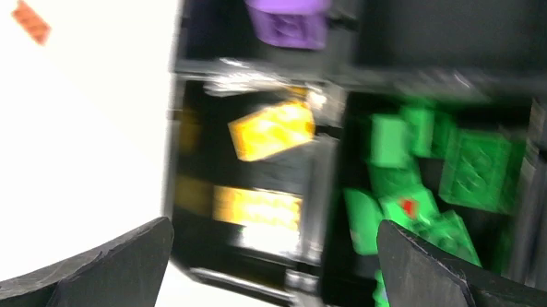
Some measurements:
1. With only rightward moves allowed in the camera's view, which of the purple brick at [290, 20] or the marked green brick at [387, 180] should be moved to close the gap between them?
the purple brick
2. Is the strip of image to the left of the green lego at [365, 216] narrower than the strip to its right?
no
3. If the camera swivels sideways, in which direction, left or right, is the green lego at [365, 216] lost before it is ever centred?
left
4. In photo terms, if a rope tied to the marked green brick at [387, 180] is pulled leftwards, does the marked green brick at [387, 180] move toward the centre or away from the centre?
toward the centre
